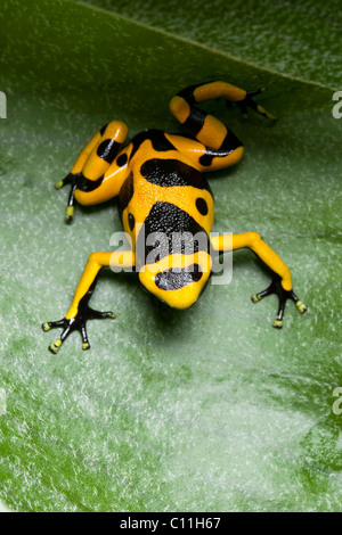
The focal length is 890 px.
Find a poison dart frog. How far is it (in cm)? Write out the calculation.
Pixel: (165, 206)
Endpoints: (88, 347), (204, 83)
Size in the image = √((204 - 88)² + (347 - 83)²) = 288 px
True size ≈ 4.1 cm
Depth = focal length · true size / size in the image = 890 · 4.1 / 288 = 12.7 cm
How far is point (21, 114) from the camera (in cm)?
11.8
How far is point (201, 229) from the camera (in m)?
0.125
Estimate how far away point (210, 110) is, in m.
0.127
